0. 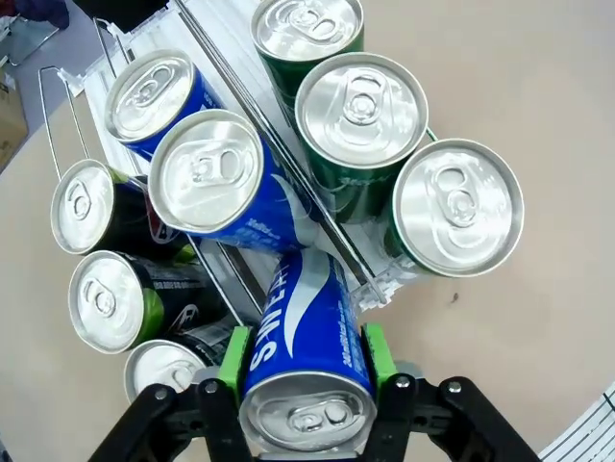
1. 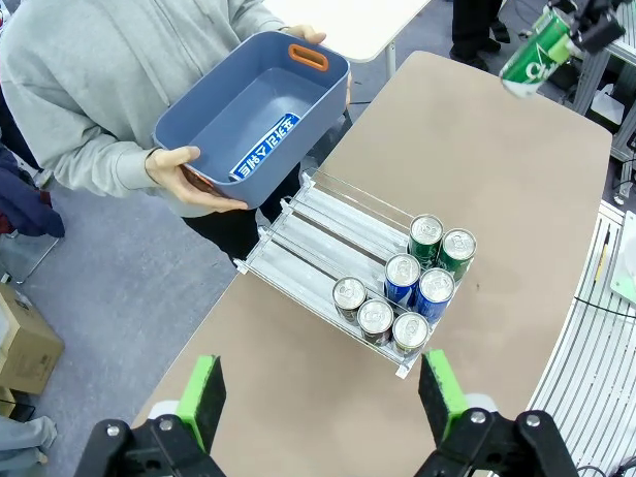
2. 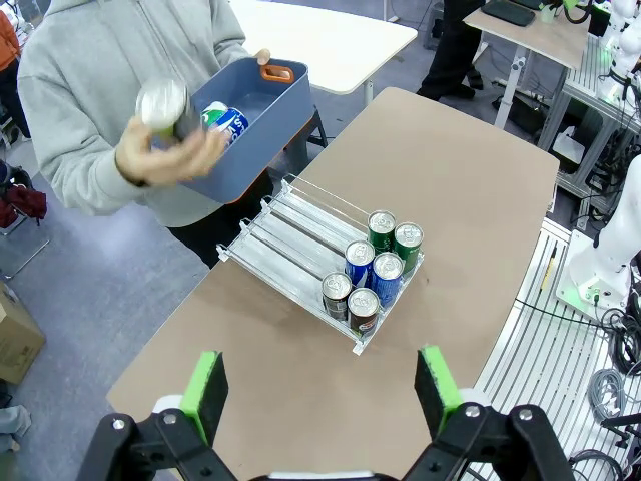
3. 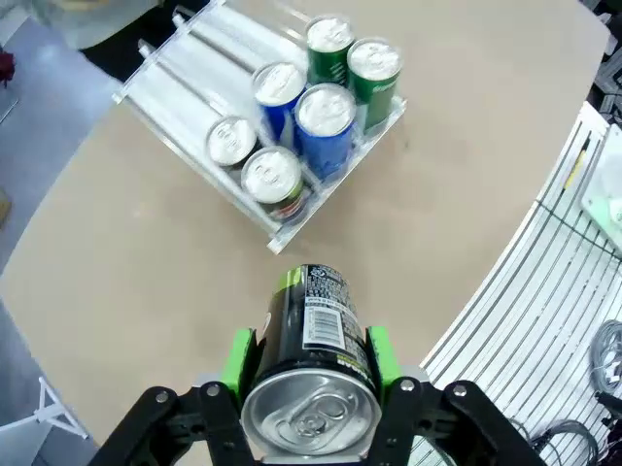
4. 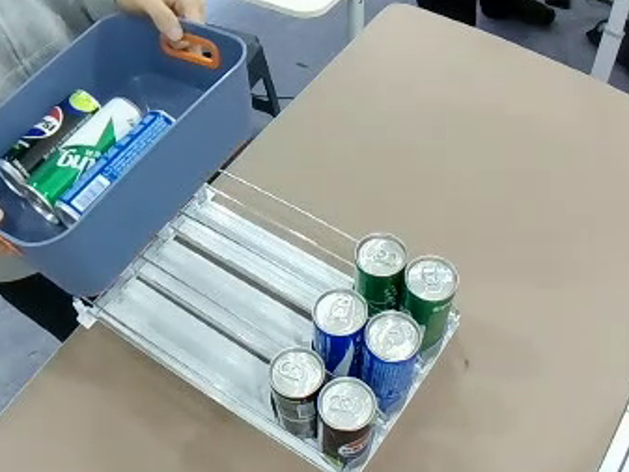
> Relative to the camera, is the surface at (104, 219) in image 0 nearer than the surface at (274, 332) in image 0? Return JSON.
{"result": false}
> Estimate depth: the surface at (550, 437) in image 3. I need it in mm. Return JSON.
{"result_mm": 455}
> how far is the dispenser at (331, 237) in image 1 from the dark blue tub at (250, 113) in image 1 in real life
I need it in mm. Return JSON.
{"result_mm": 283}
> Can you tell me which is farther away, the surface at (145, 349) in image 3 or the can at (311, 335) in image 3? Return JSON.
{"result": "surface at (145, 349) in image 3"}
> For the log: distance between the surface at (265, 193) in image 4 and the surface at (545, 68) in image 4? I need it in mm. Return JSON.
{"result_mm": 514}
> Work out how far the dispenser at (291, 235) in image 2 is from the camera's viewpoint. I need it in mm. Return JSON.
{"result_mm": 806}
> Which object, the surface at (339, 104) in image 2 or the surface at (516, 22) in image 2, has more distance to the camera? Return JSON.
{"result": "surface at (339, 104) in image 2"}
